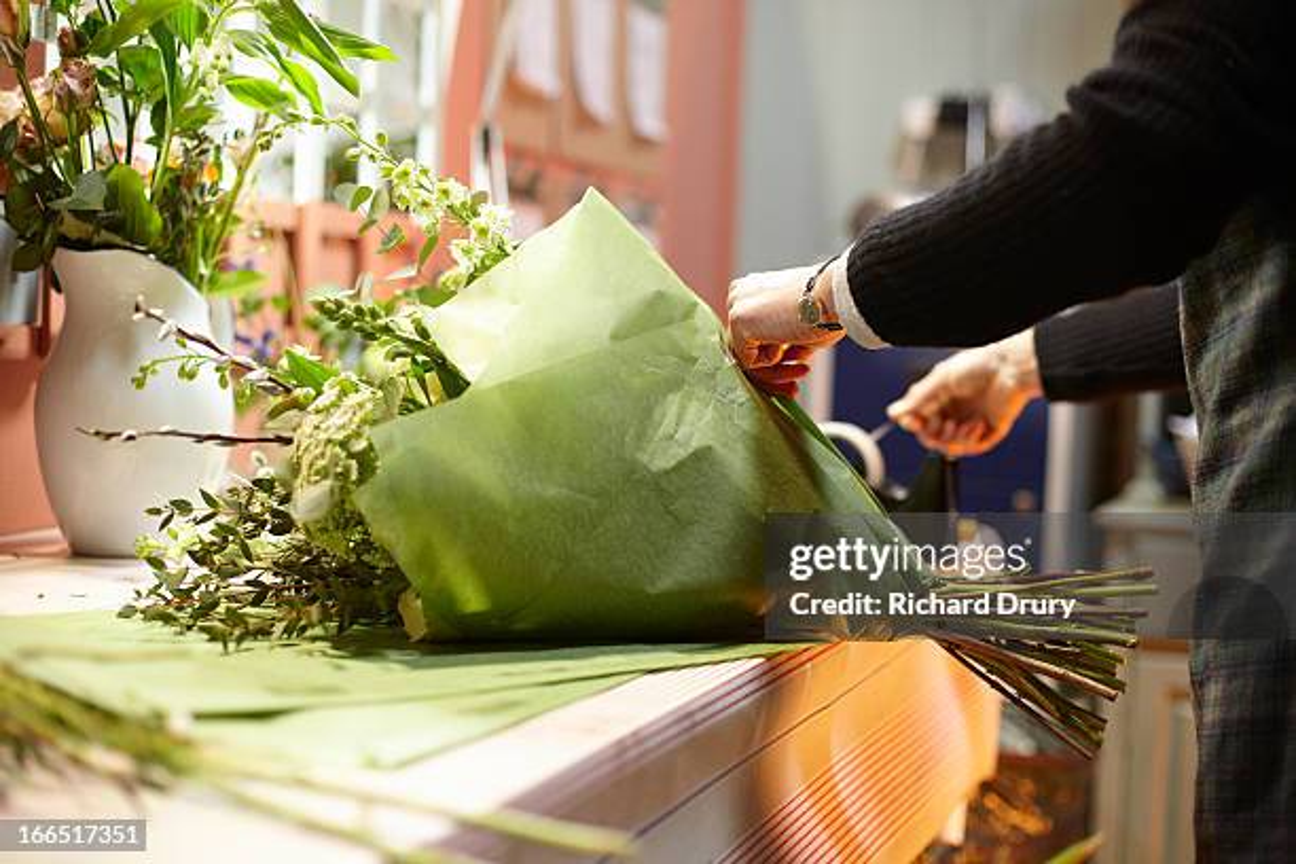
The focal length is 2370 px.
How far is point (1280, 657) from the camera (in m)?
1.570
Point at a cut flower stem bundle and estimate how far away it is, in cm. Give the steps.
Location: (566, 483)
Edges: (100, 433), (1150, 585)
Span in the image = √((1150 - 100)² + (585 - 433)²) = 1061 px
Physical span ≈ 70.0 cm
Depth = focal length × physical span / span in the image = 2370 × 70.0 / 1061 = 156.4 cm
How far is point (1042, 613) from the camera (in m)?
1.637
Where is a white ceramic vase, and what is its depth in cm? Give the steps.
Location: (115, 403)
Edges: (119, 555), (126, 253)
Span in the image = √((126 - 119)² + (555 - 253)²) = 302 px
Physical span ≈ 23.6 cm
Depth = focal length × physical span / span in the image = 2370 × 23.6 / 302 = 185.2 cm
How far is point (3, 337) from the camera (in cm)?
193.5
